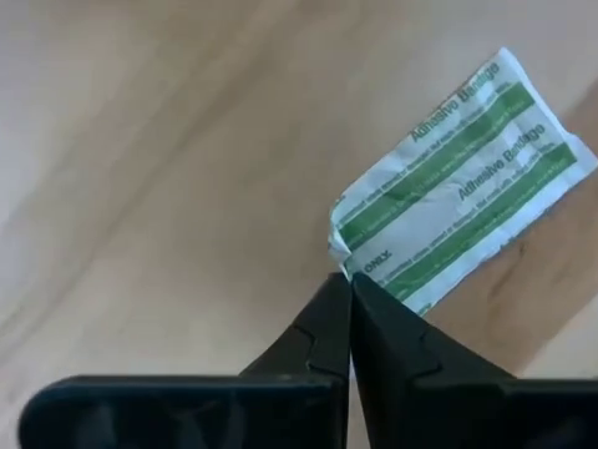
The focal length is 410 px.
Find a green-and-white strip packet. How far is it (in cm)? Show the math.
Position in the image: (486, 164)
Edge pixels: (358, 271), (549, 108)
Size in pixels = sqrt((549 - 358)^2 + (271 - 108)^2) = 251 px
Actual size ≈ 5.3 cm
Distance = focal length * actual size / size in pixels = 410 * 5.3 / 251 = 8.7 cm
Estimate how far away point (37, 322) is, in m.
0.090
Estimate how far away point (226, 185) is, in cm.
8.5
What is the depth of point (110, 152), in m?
0.083
